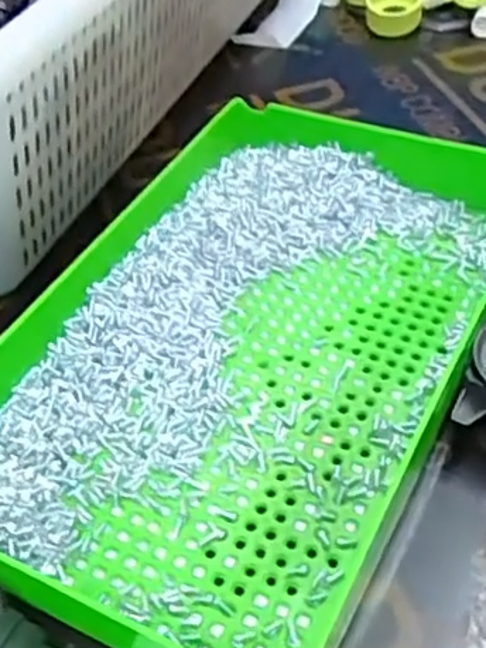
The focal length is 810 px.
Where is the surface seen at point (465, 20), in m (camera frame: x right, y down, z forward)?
(0.134, -0.182, 0.504)

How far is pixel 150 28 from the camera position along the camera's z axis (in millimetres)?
373

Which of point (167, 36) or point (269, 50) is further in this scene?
point (269, 50)

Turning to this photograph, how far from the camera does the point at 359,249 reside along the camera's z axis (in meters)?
0.343

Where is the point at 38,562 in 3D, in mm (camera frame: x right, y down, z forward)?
(-63, 74, 244)

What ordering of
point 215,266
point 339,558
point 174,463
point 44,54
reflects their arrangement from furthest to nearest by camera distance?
point 215,266 > point 44,54 > point 174,463 > point 339,558

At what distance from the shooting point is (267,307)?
32.2cm

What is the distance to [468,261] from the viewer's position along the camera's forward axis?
0.333 m

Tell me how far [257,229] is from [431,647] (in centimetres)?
18.1

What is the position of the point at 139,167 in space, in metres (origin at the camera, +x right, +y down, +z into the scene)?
(-0.054, -0.081, 0.423)

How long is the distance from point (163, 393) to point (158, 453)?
0.026m

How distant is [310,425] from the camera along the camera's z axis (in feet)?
0.913

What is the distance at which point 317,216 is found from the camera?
1.144ft

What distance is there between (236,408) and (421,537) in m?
0.076

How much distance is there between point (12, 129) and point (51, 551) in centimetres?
15.1

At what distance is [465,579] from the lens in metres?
0.249

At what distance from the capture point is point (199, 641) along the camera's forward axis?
0.738ft

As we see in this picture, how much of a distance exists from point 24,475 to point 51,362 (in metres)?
0.047

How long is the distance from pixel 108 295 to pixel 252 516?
10.9 cm

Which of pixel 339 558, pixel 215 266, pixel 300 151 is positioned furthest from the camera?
pixel 300 151

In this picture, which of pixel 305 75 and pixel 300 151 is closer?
pixel 300 151

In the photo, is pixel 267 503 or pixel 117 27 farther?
pixel 117 27

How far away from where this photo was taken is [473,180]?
35.2cm
